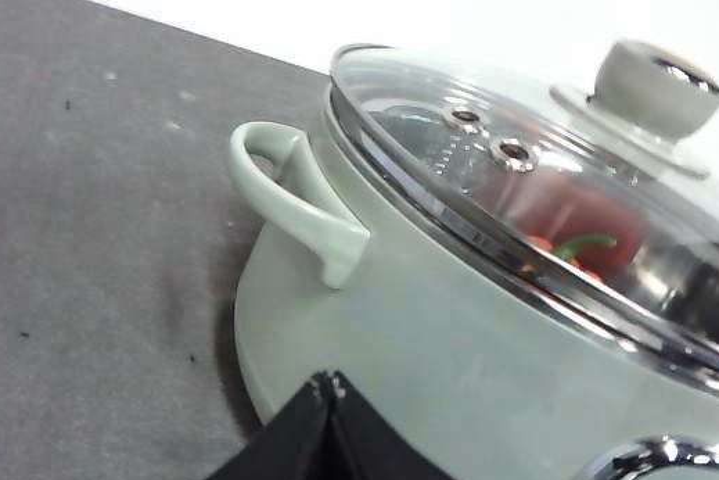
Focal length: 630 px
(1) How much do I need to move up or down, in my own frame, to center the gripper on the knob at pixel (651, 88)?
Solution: 5.1 centimeters up
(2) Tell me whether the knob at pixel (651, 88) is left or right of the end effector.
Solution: right
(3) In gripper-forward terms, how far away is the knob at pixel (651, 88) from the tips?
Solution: 12.6 centimeters
